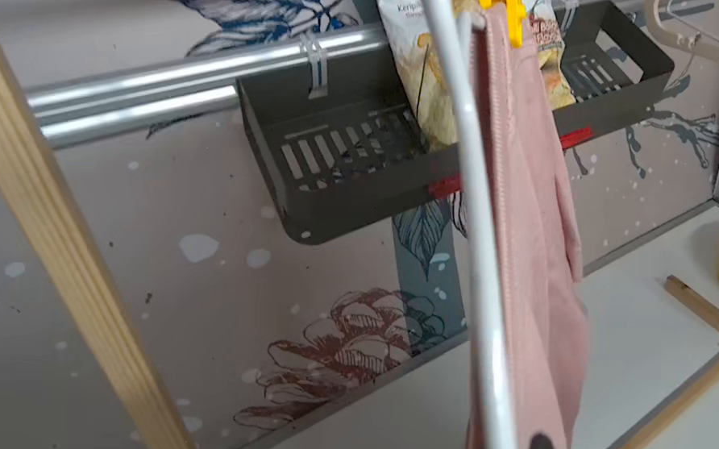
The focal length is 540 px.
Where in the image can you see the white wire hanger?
(469, 153)

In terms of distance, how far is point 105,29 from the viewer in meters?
0.467

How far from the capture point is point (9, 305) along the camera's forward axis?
1.824ft

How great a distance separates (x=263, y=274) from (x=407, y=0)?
32.3cm

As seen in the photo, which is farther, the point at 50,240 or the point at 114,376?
the point at 114,376

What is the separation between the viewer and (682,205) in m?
0.901

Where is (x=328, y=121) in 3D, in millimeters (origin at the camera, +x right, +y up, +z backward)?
(-23, 87, -499)

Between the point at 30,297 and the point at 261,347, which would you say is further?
the point at 261,347

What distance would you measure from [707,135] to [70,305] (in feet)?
3.224

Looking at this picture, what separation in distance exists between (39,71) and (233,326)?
0.987 ft

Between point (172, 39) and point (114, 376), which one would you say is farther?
point (172, 39)

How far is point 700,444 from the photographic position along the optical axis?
0.577m

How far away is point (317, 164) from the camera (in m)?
0.474

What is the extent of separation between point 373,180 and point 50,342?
349mm

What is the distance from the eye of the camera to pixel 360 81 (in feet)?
1.617

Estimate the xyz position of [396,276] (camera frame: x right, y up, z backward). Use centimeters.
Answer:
(5.3, -6.1, -71.8)

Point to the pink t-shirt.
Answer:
(532,218)

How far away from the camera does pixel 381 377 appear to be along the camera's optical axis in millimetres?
762

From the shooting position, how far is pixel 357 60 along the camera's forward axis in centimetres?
47.9
